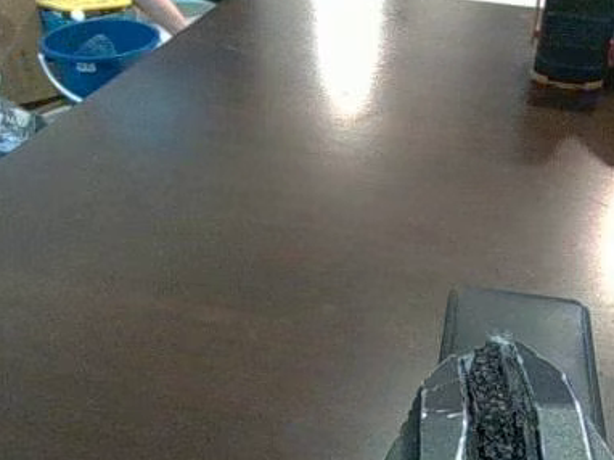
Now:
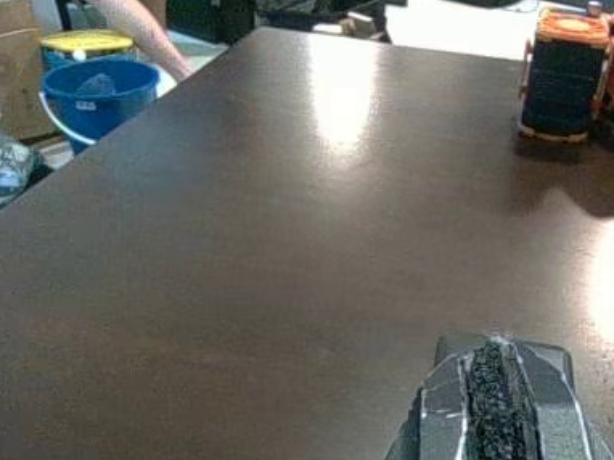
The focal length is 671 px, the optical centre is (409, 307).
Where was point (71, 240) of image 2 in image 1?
[64, 195]
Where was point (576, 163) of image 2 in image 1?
[592, 112]
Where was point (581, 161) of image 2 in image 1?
[597, 110]
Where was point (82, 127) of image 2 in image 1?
[82, 90]
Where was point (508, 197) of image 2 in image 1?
[521, 147]
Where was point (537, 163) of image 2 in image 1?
[551, 112]
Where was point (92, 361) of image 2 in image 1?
[86, 319]
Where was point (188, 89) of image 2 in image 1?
[185, 40]
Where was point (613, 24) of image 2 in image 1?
out of view
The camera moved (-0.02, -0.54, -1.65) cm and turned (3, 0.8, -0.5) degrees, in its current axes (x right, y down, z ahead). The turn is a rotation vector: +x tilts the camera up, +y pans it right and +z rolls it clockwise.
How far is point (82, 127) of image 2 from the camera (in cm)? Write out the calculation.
Match in image 1: (82, 90)
Lens distortion: small
Corrected for the turn = (82, 90) rotated by (-3, -0.8, 0.5) degrees = (77, 124)
Disparity in x = 77 - 82 = -5 px, too small to triangulate
Depth: about 173.4 cm
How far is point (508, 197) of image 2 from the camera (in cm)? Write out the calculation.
Match in image 1: (521, 147)
Lens distortion: small
Corrected for the turn = (521, 147) rotated by (-3, -0.8, 0.5) degrees = (511, 185)
Disparity in y = 185 - 197 = -12 px
Pixels from centre = 185 - 307 = -122 px
Depth = (focal length * move down - pixels from centre * move ahead) / disparity = (671 * (-0.54) - (-122) * (-1.65)) / (-12) = (-362.34 - 201.3) / (-12) = -563.64 / (-12) = 47.0 cm
